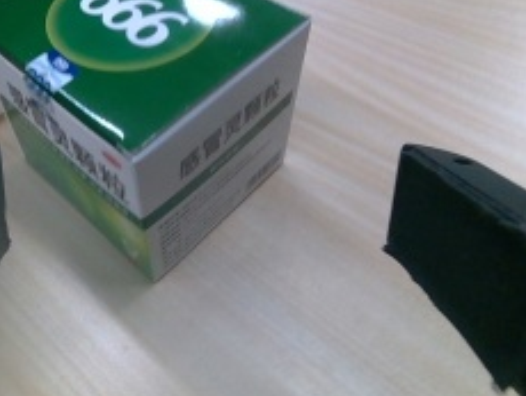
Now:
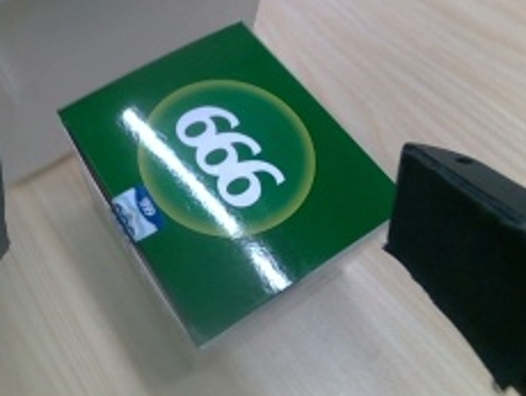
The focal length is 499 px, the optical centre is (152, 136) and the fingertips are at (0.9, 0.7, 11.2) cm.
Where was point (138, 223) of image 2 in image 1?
[53, 77]
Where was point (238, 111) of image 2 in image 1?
out of view
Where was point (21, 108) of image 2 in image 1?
out of view
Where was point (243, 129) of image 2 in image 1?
out of view
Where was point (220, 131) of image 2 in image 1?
[123, 0]
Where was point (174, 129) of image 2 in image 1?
[78, 6]
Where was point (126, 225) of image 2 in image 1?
[42, 82]
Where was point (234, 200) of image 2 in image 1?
[144, 41]
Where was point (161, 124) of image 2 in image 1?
[65, 6]
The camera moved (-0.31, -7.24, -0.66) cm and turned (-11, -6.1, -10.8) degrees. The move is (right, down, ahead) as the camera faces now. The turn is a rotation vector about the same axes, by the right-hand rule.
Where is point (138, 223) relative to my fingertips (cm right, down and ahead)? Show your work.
In image 1: (53, 77)
Lens distortion: small
Without the rotation = (53, 77) rotated by (11, 6.1, 10.8) degrees = (126, -35)
Shift in y = -35 - 223 = -258 px
Pixels from centre = -35 - 136 = -171 px
Depth = (focal length * move down - pixels from centre * move ahead) / shift = (499 * (-7.24) - (-171) * (-0.66)) / (-258) = (-3612.76 - 112.86) / (-258) = -3725.62 / (-258) = 14.4 cm
Right of the camera = (x - centre x) * depth / focal length = (138 - 152) * 14.4 / 499 = -0.4 cm
Down from the camera = (y - centre y) * depth / focal length = (223 - 136) * 14.4 / 499 = 2.5 cm
From the fingertips = (right, down, depth) - fingertips = (-0.4, 2.5, 14.4) - (0.9, 0.7, 11.2) = (-1.3, 1.8, 3.2) cm
Between the fingers? no
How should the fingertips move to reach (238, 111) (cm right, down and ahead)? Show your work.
In image 1: out of view, so can't triangulate
Estimated depth: about 16.0 cm
Right of the camera = (x - centre x) * depth / focal length = (238 - 152) * 16.0 / 499 = 2.8 cm
Down from the camera = (y - centre y) * depth / focal length = (111 - 136) * 16.0 / 499 = -0.8 cm
From the fingertips = (right, down, depth) - fingertips = (2.8, -0.8, 16.0) - (0.9, 0.7, 11.2) = (1.9, -1.5, 4.8) cm
Between the fingers? no
